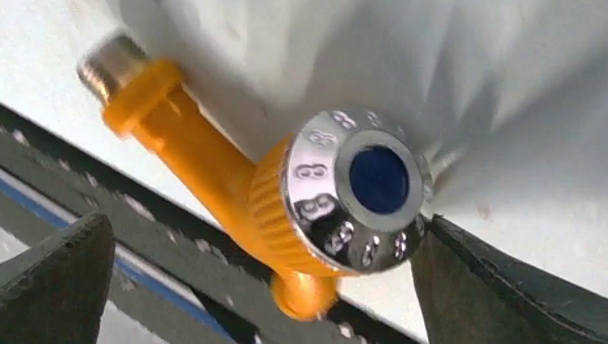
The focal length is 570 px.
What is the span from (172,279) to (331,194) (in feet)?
0.564

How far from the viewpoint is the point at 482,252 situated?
0.369ft

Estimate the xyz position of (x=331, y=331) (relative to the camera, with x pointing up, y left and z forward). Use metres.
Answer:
(-0.061, -0.010, 0.220)

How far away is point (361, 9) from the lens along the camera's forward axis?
12.4 centimetres

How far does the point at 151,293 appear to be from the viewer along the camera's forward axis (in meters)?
0.292

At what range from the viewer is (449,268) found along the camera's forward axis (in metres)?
0.121

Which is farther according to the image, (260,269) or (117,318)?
(117,318)

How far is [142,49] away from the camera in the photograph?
0.535 feet

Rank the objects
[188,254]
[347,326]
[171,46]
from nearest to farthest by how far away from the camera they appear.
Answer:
[171,46] → [347,326] → [188,254]

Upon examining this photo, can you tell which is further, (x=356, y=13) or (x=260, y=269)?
(x=260, y=269)

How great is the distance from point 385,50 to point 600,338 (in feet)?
0.249

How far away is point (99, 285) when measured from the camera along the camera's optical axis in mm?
135

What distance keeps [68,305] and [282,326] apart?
136 mm

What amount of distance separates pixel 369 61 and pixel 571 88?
0.043 m

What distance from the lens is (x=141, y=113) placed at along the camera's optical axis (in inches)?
6.15

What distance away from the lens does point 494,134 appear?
12.8 centimetres

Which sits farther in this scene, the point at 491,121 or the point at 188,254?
the point at 188,254

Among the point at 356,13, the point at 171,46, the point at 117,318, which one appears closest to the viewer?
the point at 356,13

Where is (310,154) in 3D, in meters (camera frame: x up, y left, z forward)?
(0.004, -0.001, 0.124)

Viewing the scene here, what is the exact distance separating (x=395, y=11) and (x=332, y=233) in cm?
4.9

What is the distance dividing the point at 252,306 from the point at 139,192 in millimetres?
69

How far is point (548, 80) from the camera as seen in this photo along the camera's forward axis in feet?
0.372

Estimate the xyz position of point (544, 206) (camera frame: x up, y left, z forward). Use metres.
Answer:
(-0.008, -0.055, 0.134)
